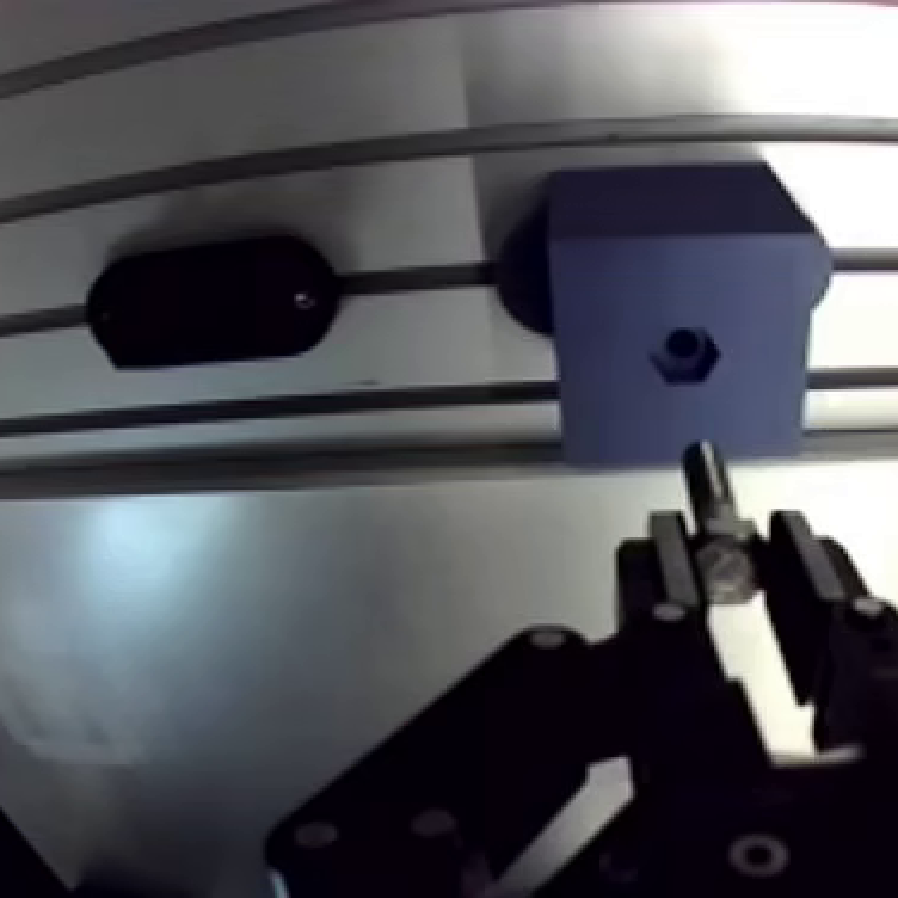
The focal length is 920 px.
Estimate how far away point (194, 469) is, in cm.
37.2
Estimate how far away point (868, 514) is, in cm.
37.3
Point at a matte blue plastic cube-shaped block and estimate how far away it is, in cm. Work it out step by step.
Location: (691, 263)
Endpoints: (554, 320), (814, 307)
Size in the image = sqrt((814 - 554)**2 + (320 - 307)**2) = 260 px
Physical size ~ 7.5 cm
Depth = focal length * physical size / size in the image = 920 * 7.5 / 260 = 26.5 cm
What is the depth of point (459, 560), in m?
0.388
